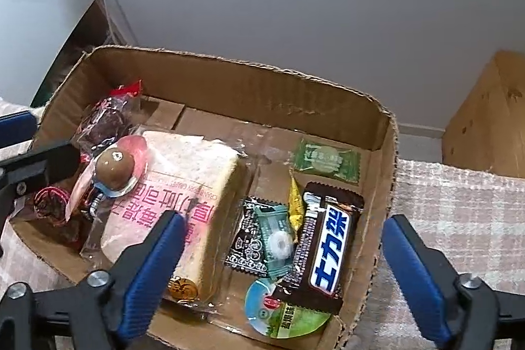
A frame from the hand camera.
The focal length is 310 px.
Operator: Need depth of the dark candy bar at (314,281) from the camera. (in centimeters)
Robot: 16.2 cm, roughly.
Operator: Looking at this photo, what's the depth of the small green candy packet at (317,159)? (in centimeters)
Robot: Close to 21.9 cm.
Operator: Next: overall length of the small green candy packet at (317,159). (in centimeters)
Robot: I make the small green candy packet at (317,159) about 4.8 cm.
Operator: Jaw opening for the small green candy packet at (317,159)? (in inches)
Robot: Somewhere near 0.9 in.
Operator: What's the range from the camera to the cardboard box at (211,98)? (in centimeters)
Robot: About 23.8 cm.
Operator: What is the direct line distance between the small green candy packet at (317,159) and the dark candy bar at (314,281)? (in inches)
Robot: It comes to 3.5 in.
